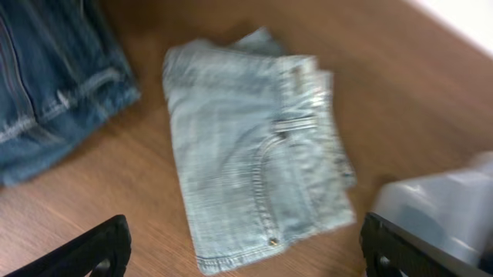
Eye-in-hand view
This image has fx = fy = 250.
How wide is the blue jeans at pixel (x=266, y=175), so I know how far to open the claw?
18.6 centimetres
